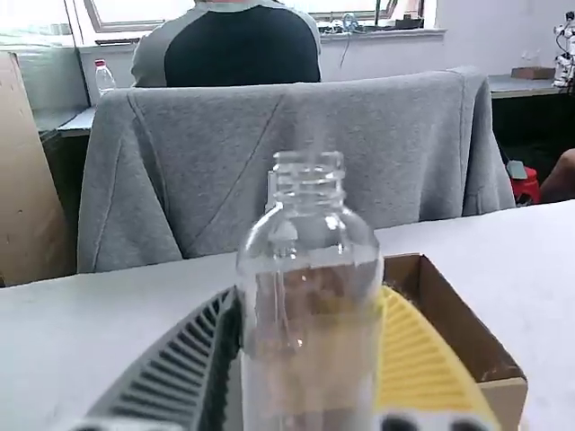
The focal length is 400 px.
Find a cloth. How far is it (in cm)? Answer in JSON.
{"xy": [181, 159], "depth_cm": 45.2}
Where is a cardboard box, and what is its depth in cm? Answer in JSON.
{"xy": [411, 274], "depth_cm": 37.4}
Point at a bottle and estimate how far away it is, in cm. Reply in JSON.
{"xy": [310, 264], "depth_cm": 10.7}
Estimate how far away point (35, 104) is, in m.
1.276
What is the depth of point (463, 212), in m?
0.584
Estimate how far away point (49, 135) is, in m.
1.283
